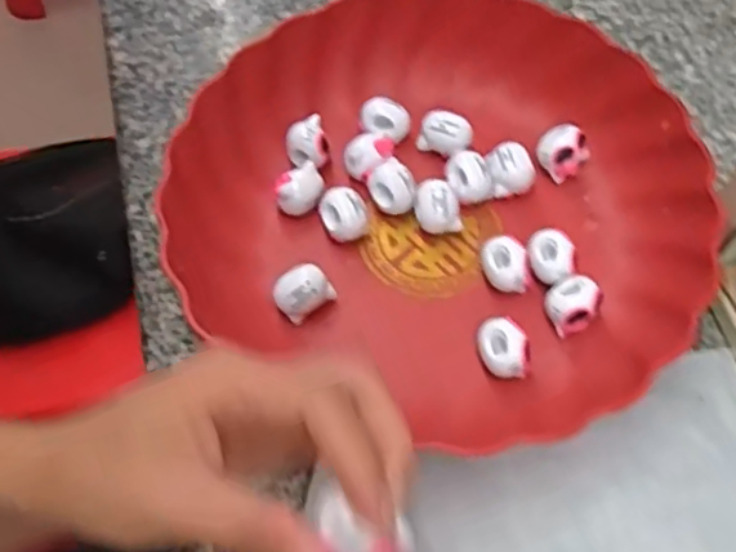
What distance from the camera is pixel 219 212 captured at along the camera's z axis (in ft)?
1.22

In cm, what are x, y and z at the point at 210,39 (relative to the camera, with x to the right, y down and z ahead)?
(-9.4, -14.1, 45.8)

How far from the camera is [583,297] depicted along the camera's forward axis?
344 millimetres

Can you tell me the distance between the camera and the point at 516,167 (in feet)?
1.25

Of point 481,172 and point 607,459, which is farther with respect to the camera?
point 481,172

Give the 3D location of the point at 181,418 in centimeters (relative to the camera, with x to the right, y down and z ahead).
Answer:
(-5.4, 4.1, 22.4)

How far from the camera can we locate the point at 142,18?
472 millimetres

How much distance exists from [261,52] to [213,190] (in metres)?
0.08

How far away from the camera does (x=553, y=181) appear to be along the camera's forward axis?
1.305ft

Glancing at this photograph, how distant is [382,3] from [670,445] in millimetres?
261

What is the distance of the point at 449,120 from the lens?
39.7cm

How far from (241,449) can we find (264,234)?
0.15 m

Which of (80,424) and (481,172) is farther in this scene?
(481,172)

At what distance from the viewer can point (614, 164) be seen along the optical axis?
39.2 cm

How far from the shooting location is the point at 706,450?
33.0 centimetres

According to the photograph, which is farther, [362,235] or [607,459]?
[362,235]

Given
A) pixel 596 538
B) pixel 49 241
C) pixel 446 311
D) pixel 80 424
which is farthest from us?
pixel 49 241

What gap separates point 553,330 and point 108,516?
0.697 feet

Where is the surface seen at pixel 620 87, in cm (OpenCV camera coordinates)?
(12.7, -9.5, 38.7)

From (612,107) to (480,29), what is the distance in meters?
0.08

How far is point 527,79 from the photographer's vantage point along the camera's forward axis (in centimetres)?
41.4

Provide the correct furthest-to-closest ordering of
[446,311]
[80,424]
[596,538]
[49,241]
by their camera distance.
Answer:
[49,241], [446,311], [596,538], [80,424]

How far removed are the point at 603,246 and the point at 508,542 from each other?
15.0 centimetres
